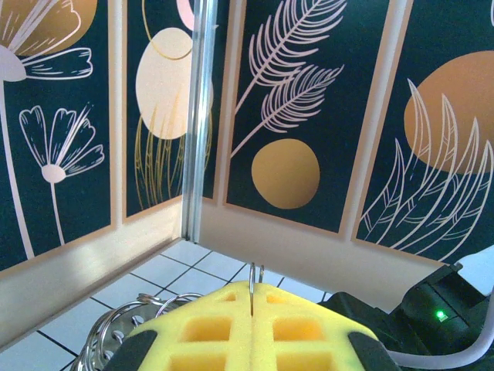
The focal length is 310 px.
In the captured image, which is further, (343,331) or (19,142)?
(19,142)

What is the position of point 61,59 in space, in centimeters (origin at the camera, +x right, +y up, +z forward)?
(-28.3, 19.5, 46.4)

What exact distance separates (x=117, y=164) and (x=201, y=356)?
0.617 meters

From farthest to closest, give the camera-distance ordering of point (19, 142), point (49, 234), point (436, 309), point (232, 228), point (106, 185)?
point (232, 228) → point (106, 185) → point (49, 234) → point (19, 142) → point (436, 309)

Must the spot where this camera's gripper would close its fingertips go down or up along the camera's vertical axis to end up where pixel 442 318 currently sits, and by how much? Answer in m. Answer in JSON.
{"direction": "down", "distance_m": 0.078}

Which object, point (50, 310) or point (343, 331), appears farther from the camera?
point (50, 310)

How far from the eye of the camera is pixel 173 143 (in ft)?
2.526

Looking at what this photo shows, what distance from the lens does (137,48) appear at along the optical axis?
593 millimetres

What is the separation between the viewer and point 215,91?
786 mm

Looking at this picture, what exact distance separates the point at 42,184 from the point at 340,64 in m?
0.612

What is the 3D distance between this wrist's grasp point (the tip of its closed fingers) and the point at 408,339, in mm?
250

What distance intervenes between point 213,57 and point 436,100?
511 mm

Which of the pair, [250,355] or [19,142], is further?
[19,142]

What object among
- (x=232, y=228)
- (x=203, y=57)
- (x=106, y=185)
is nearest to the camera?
(x=106, y=185)

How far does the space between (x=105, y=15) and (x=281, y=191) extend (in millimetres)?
521

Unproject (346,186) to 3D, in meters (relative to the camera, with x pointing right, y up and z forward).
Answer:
(0.234, 0.001, 0.709)

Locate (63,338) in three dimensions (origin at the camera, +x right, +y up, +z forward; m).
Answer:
(-0.293, -0.244, 0.487)

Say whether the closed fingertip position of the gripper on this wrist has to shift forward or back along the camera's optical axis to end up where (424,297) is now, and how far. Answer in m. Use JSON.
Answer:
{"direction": "forward", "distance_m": 0.187}

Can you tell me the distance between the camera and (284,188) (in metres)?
0.773

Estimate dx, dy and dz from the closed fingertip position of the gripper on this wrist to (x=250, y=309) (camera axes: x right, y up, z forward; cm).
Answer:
(0.0, 0.5, -2.0)

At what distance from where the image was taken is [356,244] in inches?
28.70

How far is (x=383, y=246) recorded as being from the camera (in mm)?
703

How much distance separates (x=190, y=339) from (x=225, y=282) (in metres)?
0.638

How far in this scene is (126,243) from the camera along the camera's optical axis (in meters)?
0.695

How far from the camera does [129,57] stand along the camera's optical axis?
1.909 feet

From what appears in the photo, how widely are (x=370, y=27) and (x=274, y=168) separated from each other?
0.367 metres

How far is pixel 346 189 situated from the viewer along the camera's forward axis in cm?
71.0
